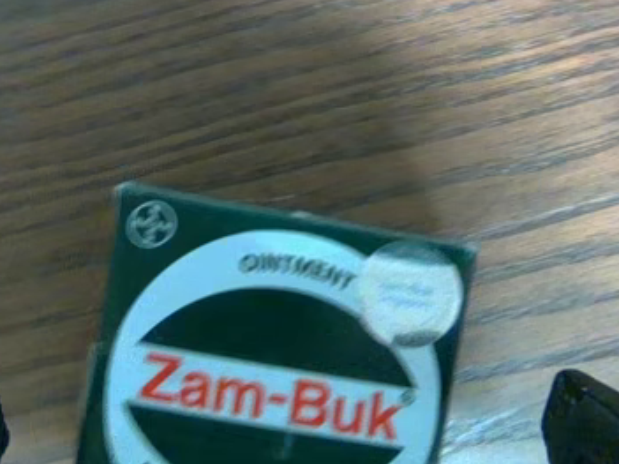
Point 208,327 is less than 20cm from camera, true?
yes
Give me the depth of point 175,32. (in cm)
About 12.1cm from the camera.
Which lies at the greater depth: point 242,359 or point 13,438?
Point 13,438.
Judging from the image, how far is point 424,66 from point 13,438? (in cm)
roughly 12.0cm
ok so point 607,44 and point 180,254, which one is further away from the camera in this shot
My answer is point 607,44.
Find the distance between point 607,44 and point 208,327. (in cm)
About 10.5cm apart.
distance from camera to point 424,66? (in cm)
12.6cm.
